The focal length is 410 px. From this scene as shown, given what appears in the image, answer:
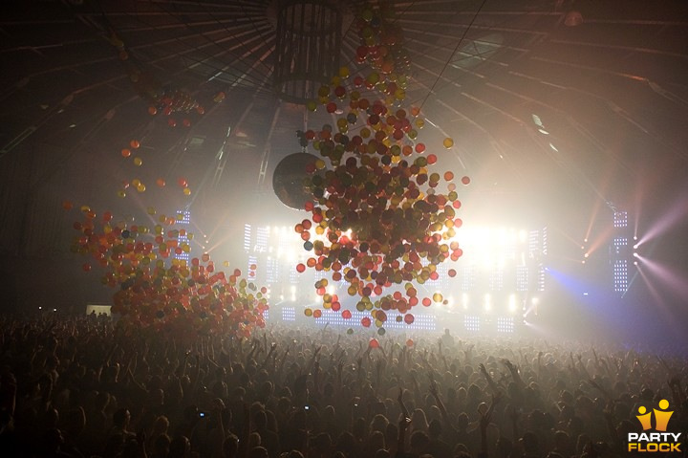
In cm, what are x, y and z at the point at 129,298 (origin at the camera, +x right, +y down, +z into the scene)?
(-451, 147, 872)

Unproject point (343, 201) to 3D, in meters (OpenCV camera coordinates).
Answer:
(-0.01, -0.43, 6.48)

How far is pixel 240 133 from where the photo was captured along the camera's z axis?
12195 millimetres

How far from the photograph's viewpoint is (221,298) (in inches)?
379

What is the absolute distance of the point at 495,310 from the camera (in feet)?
60.5

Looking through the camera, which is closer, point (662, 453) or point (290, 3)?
point (662, 453)

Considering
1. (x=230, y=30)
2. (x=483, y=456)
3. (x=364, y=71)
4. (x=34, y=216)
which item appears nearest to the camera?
(x=483, y=456)

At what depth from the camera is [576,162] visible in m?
11.0

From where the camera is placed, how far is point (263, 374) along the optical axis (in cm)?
495

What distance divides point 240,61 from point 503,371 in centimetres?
697

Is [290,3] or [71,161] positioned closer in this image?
[290,3]

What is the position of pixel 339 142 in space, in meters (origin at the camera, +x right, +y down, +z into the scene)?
(-0.07, -1.35, 6.51)

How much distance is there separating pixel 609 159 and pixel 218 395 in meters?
10.4

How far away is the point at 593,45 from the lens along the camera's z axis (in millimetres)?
6168

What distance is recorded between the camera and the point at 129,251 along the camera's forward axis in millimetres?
9211

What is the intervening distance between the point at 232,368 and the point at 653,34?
24.3 ft

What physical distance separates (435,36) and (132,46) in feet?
17.0

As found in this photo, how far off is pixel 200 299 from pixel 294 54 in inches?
224

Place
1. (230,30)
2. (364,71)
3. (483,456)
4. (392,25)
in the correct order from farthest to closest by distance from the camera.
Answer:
(364,71) → (230,30) → (392,25) → (483,456)

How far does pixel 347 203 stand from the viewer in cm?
648

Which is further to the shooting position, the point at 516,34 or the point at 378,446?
the point at 516,34

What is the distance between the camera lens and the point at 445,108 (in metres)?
9.29

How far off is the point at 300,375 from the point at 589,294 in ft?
47.3
